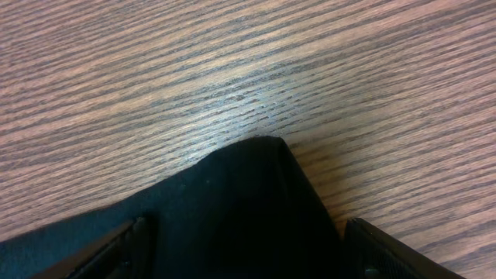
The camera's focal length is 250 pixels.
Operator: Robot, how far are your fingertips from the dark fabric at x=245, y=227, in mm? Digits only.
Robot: 8
